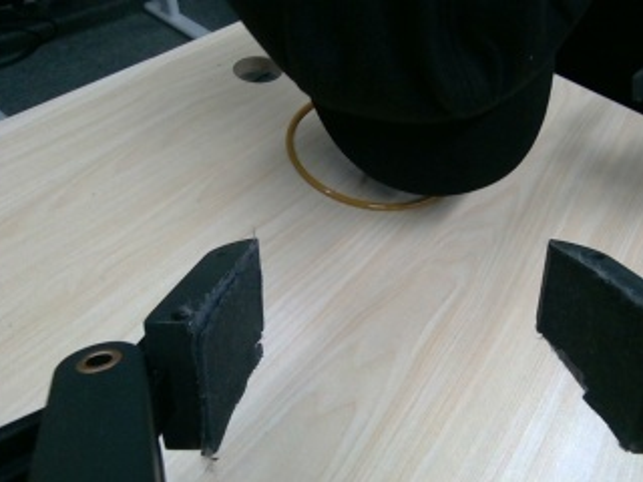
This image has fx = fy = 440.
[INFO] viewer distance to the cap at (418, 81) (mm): 222
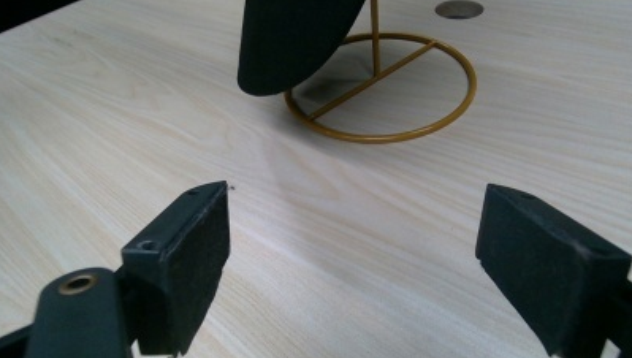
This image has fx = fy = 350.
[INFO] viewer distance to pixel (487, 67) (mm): 288
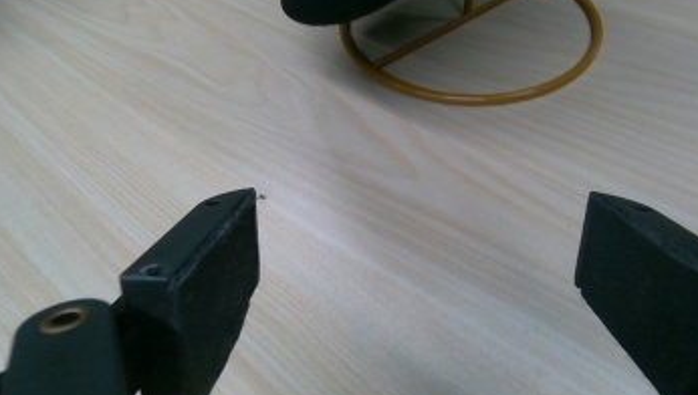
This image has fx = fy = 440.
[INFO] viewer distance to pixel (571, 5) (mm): 268
